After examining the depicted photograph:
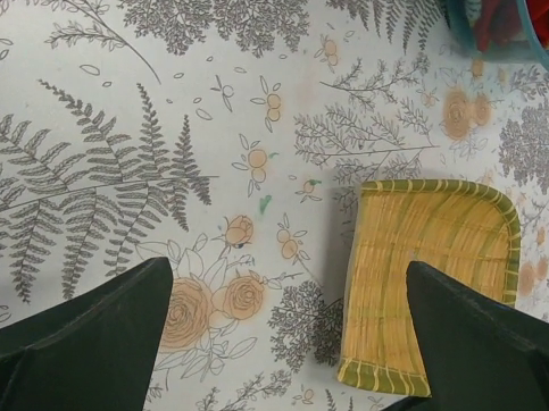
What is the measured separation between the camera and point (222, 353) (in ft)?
0.84

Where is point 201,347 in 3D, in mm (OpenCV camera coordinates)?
(-40, 80, 248)

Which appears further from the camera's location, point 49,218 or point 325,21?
point 325,21

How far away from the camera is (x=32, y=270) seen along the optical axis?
0.20m

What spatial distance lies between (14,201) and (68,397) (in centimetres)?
13.5

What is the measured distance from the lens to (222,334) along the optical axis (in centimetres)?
25.5

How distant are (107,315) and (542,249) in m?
0.53

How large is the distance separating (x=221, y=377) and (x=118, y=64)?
0.18m

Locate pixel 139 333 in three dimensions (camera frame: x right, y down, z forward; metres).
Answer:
(-0.037, 0.035, 0.121)

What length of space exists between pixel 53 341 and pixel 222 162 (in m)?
0.18

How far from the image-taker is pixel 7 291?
0.19 m

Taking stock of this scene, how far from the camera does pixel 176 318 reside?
23.9 centimetres

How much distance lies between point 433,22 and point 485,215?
0.545ft

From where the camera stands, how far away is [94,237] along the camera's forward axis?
213mm

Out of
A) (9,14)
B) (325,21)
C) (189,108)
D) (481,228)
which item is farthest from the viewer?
(481,228)

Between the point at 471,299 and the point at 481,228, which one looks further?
the point at 481,228

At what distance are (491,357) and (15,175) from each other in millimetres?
193

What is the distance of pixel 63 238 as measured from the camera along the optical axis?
0.673ft

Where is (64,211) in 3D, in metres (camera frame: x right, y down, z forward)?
(-0.095, 0.003, 0.205)

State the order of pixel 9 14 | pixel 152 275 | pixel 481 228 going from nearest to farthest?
1. pixel 152 275
2. pixel 9 14
3. pixel 481 228

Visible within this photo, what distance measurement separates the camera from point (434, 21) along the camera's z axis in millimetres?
360

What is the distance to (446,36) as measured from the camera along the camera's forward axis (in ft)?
1.21

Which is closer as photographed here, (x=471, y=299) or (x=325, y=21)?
(x=471, y=299)
